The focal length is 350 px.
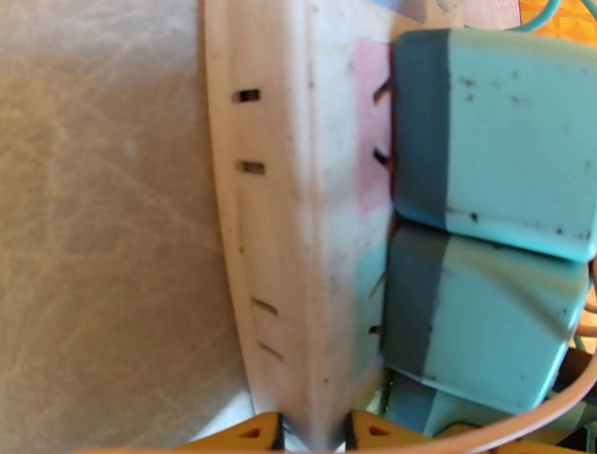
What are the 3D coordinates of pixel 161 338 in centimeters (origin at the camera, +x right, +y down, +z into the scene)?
(-3.2, 2.5, 7.3)

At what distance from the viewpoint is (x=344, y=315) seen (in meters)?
0.08

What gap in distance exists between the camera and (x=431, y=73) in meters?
0.07

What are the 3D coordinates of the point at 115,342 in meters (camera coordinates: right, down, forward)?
(-0.040, 0.024, 0.064)

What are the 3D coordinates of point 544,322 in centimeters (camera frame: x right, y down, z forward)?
(5.4, 2.0, 6.1)

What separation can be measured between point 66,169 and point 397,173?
7.0 cm

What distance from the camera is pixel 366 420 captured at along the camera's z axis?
0.08 meters

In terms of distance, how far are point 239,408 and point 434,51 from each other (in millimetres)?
111

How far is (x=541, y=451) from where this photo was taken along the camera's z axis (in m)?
0.06

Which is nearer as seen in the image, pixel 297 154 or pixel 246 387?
pixel 297 154

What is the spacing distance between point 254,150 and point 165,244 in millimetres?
27

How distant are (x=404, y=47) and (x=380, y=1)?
12 mm

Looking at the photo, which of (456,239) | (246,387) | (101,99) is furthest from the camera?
(246,387)

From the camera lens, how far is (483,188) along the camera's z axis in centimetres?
6.6

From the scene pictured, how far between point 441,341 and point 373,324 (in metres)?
0.02

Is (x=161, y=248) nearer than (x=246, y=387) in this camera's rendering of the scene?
Yes

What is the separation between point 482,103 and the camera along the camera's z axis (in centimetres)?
6.1

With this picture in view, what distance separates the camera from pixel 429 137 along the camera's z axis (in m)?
0.07

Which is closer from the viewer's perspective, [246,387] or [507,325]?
[507,325]

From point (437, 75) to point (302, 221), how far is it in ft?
0.14

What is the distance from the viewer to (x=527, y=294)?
0.06 m

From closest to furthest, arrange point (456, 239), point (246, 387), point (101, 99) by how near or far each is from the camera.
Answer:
point (101, 99) < point (456, 239) < point (246, 387)

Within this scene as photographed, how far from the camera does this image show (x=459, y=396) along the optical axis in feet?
0.26
